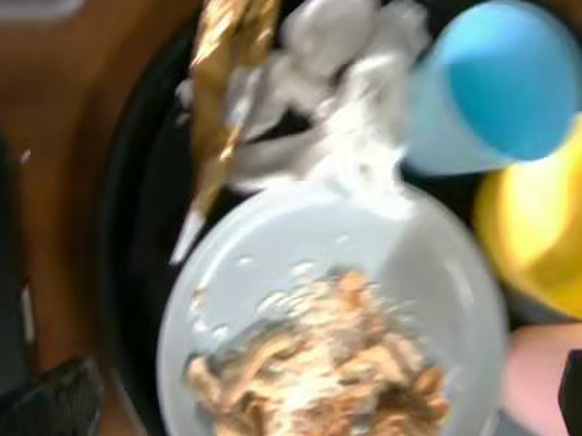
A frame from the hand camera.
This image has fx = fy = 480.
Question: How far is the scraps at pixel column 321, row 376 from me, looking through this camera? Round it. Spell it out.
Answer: Twenty-five centimetres

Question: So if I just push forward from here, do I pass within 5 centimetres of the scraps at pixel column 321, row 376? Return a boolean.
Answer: False

